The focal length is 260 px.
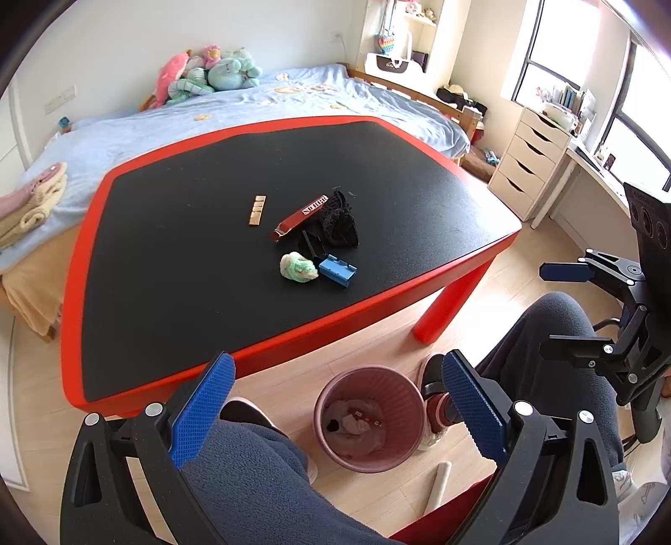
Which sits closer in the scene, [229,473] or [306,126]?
[229,473]

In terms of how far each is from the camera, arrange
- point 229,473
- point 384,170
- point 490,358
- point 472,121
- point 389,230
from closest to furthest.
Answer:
point 229,473 → point 389,230 → point 490,358 → point 384,170 → point 472,121

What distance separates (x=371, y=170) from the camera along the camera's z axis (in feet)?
1.313

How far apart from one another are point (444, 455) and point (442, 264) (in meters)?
0.570

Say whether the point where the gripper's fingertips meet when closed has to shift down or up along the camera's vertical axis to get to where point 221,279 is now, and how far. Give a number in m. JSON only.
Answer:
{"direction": "up", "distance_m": 0.039}

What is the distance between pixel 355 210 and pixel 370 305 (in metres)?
0.143

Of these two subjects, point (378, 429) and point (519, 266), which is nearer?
point (378, 429)

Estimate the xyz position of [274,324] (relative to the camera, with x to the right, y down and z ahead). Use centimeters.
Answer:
(-5.6, 3.5, 21.9)

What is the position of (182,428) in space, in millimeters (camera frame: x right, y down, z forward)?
(-49, 45, 61)

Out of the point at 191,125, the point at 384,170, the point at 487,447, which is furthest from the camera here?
the point at 191,125

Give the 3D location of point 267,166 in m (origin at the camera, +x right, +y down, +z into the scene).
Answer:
(-0.114, -0.190, 0.375)

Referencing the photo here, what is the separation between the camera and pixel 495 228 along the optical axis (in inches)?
14.06

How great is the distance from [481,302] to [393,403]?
1.899 feet

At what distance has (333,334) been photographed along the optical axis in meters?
0.246

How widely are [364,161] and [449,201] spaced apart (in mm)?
164

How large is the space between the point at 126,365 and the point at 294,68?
1809 mm

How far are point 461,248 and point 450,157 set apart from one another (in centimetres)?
77.6

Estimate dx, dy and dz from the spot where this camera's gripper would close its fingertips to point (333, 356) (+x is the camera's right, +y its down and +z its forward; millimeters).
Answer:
(-14, 166, 561)

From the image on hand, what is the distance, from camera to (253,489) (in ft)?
0.390

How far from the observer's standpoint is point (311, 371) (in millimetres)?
661

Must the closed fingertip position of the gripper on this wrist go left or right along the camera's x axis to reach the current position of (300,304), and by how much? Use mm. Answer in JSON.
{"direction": "left", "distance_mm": 35}

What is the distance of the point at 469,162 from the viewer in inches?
61.45

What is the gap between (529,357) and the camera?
262 millimetres

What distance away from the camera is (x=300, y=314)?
0.228 m

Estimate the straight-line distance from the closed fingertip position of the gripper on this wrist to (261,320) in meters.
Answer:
0.112

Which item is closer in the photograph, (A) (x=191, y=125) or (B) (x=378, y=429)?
(B) (x=378, y=429)

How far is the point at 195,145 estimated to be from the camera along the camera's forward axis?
41.8cm
